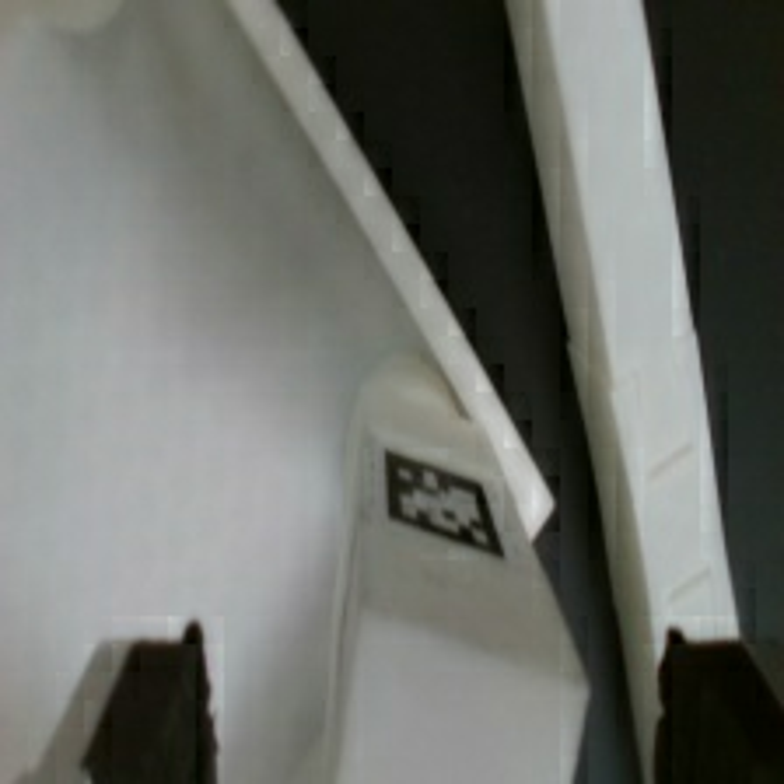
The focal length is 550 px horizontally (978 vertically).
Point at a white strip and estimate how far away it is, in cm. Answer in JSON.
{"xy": [614, 281], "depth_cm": 12.7}
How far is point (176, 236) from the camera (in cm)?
14.7
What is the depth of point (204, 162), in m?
0.145
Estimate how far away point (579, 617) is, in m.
0.173
